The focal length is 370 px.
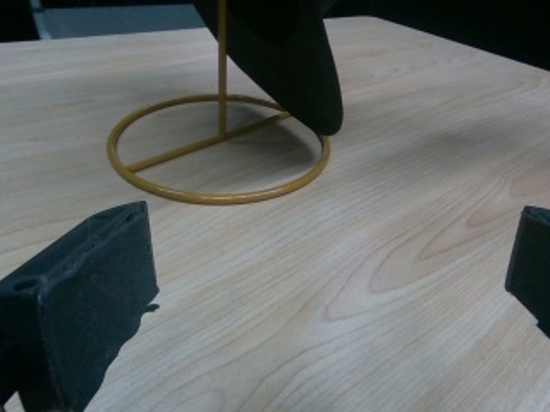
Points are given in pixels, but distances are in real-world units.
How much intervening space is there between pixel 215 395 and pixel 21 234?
13.2cm

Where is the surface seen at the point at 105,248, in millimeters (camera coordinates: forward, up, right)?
(75, -8, -33)

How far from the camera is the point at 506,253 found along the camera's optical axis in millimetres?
199

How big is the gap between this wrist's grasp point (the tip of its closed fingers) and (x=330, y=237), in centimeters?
9.2

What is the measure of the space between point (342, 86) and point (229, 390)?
1.097ft

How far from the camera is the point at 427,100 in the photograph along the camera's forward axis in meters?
0.38

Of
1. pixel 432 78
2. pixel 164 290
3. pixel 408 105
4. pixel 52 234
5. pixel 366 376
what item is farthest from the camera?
pixel 432 78

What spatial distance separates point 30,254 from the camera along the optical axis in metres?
0.18

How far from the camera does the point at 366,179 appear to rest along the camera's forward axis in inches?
9.86

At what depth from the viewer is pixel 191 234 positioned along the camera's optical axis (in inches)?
7.82

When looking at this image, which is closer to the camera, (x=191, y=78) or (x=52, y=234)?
(x=52, y=234)

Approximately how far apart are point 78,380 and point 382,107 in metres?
0.34

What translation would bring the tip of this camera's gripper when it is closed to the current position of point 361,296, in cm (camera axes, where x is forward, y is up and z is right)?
(5.9, -3.5, 2.4)

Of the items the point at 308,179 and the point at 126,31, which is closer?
the point at 308,179

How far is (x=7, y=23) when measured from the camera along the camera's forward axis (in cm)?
132.2

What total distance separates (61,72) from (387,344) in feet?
1.27

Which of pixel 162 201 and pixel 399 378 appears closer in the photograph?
pixel 399 378

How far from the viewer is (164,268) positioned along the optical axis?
178 millimetres

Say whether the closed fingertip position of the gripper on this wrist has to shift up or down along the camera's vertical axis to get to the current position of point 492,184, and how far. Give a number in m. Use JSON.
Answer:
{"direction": "up", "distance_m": 0.022}

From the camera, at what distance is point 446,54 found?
53.6 centimetres

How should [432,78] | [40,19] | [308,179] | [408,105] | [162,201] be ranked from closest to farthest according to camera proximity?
1. [162,201]
2. [308,179]
3. [408,105]
4. [432,78]
5. [40,19]

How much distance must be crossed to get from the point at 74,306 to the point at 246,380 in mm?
89

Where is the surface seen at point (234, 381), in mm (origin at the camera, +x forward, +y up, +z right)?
(136, -64, -14)

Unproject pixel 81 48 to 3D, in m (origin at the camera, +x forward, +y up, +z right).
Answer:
(0.434, 0.180, -0.220)

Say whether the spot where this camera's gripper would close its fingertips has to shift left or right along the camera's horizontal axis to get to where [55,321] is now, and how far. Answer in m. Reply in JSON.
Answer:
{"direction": "left", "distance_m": 0.052}

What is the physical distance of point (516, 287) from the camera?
0.09 m

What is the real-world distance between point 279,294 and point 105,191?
125 millimetres
